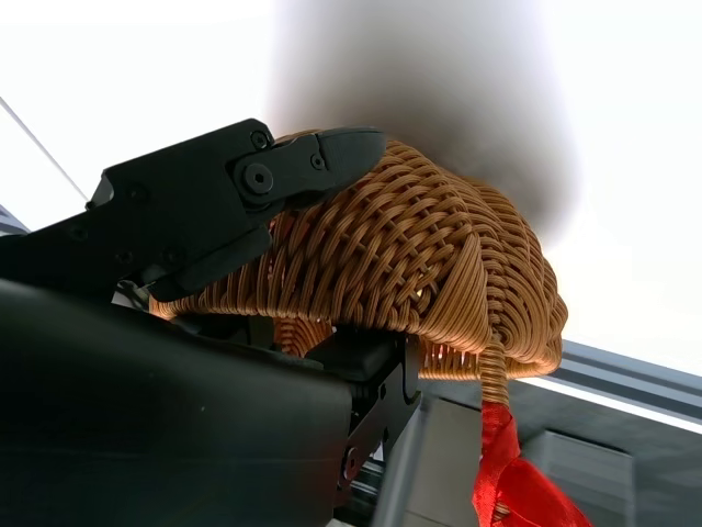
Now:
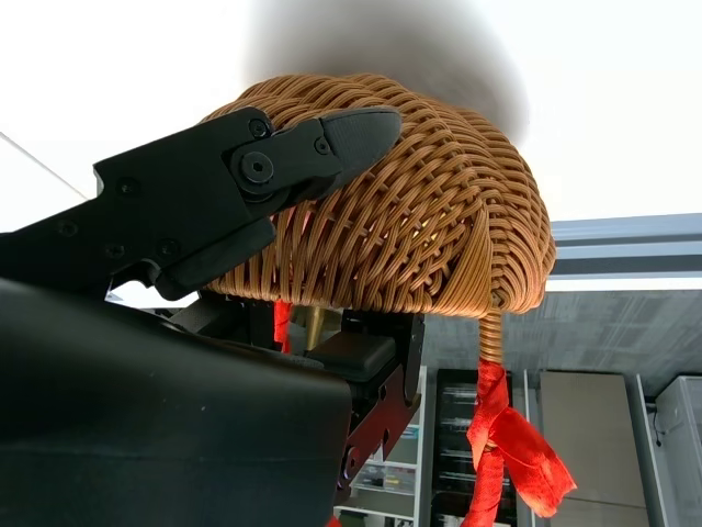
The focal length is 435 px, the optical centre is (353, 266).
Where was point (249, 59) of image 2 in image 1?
[264, 106]
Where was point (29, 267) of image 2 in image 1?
on the gripper
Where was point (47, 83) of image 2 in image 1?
[37, 36]
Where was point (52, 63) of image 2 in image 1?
[51, 23]
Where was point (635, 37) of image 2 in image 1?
[593, 221]
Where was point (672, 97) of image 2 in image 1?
[605, 266]
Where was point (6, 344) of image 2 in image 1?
on the gripper
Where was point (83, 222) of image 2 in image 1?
on the gripper
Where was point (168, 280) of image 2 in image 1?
on the gripper
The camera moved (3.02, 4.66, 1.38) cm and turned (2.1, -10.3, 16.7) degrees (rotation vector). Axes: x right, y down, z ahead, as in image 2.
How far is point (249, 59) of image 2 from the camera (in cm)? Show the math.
Match in image 1: (264, 106)
Lens distortion: small
Without the rotation = (264, 106) rotated by (-2.1, 10.3, -16.7) degrees = (305, 148)
Shift in y = 148 - 59 = 89 px
Pixels from centre = 148 - 266 = -118 px
Depth = (focal length × move down - pixels from centre × move ahead) / shift = (435 × 4.66 - (-118) × 1.38) / 89 = (2027.1 - (-162.84)) / 89 = 2189.94 / 89 = 24.6 cm
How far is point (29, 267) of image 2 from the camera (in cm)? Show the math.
Match in image 1: it moves with the camera, so can't triangulate
Estimated depth ≈ 6.4 cm
